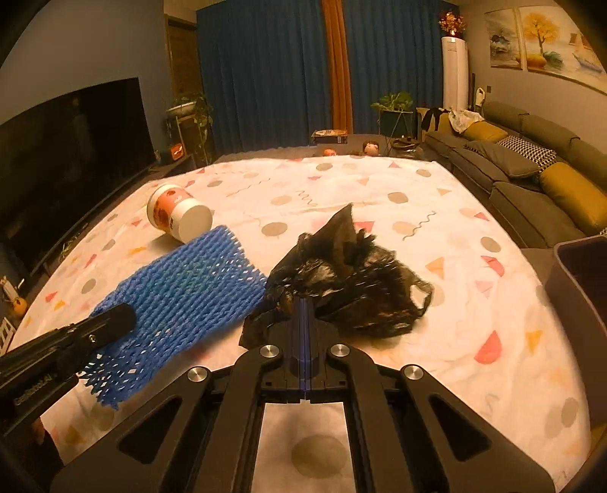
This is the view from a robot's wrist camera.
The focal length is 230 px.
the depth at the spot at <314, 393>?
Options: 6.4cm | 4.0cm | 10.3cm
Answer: 6.4cm
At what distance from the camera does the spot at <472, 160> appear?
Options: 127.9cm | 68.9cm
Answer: 127.9cm
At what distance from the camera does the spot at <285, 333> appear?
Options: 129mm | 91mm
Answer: 91mm
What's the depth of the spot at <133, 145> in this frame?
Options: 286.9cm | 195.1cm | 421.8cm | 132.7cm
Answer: 132.7cm
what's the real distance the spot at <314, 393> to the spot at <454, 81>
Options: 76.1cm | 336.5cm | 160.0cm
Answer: 336.5cm
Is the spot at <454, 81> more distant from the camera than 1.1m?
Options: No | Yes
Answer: Yes
